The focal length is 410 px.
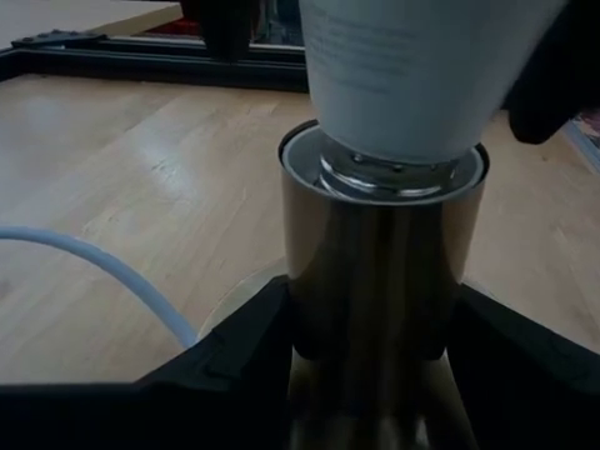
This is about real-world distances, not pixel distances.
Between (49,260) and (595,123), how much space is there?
1.110 ft

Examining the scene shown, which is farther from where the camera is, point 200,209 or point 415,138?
point 200,209

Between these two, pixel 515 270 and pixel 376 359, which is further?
pixel 515 270

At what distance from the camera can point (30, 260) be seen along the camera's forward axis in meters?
0.174

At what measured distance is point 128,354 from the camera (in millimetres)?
134

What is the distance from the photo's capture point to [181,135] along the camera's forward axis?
0.912 ft

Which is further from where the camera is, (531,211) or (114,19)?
(114,19)

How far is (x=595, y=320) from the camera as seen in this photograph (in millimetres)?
139

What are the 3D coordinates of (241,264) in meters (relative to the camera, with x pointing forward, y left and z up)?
(0.169, 0.023, -0.016)

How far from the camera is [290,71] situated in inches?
13.68

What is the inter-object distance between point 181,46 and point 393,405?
15.60 inches

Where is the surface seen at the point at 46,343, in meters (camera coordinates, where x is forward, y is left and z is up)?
(0.139, 0.083, -0.039)

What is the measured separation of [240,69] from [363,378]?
0.323 meters

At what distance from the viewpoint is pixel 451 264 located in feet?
0.247

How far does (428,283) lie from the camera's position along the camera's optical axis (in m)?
0.075

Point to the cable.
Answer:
[88,253]

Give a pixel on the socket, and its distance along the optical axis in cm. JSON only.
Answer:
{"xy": [383, 261], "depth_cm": 7.1}

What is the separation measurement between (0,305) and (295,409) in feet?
0.399

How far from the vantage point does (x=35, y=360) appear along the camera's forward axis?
0.439 ft
